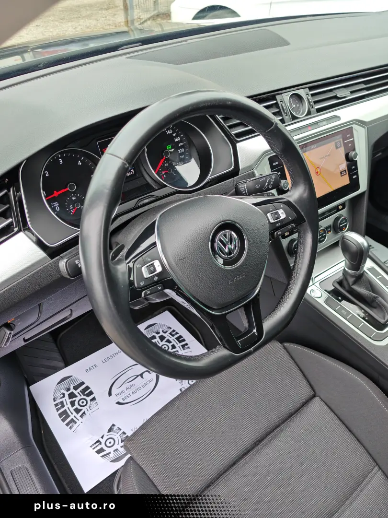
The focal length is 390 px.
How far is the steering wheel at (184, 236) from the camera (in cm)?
53.3
